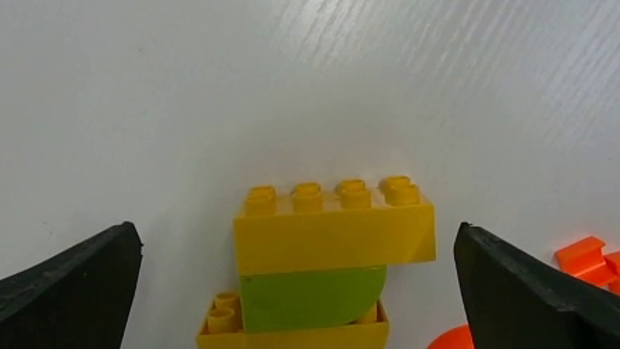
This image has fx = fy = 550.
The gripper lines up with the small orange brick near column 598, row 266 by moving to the right.
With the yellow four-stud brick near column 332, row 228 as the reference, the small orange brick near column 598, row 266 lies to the right in the picture.
